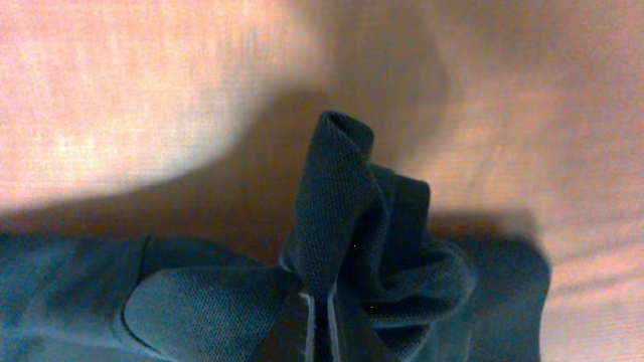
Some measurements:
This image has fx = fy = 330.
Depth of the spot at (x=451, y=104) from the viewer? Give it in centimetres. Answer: 18.0
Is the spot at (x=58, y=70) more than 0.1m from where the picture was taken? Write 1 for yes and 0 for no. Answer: 1
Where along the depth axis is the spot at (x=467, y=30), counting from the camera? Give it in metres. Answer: 0.171
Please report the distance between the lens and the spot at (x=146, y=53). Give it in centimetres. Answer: 17.0
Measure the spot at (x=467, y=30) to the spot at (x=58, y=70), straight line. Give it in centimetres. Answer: 21.7
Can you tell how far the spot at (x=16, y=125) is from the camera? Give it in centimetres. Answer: 17.8
